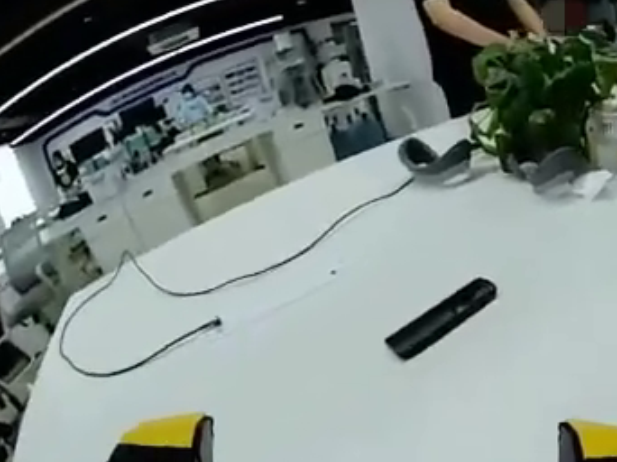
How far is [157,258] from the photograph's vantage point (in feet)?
3.236

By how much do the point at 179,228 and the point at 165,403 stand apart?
1964 millimetres

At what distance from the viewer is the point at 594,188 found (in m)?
0.502

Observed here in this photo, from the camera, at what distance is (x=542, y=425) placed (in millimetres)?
246

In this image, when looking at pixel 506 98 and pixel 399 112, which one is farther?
pixel 399 112

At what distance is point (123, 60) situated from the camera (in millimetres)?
3713

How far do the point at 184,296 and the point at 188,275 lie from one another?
0.091m

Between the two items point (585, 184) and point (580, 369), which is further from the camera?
point (585, 184)

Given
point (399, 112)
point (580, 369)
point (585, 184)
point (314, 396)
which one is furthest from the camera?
point (399, 112)

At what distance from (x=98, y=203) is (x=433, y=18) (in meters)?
2.127

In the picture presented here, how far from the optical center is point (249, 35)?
12.693ft

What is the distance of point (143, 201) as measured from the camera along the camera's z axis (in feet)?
7.289

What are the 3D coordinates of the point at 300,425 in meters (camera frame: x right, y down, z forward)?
(-0.016, 0.200, 0.360)

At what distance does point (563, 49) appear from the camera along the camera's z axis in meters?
0.543

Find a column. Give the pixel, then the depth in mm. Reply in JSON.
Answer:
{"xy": [379, 2], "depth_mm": 2206}

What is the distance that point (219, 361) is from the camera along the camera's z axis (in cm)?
50.5

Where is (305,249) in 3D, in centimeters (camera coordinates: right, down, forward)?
(-0.5, 3.5, 70.3)

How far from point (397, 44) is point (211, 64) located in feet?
7.581
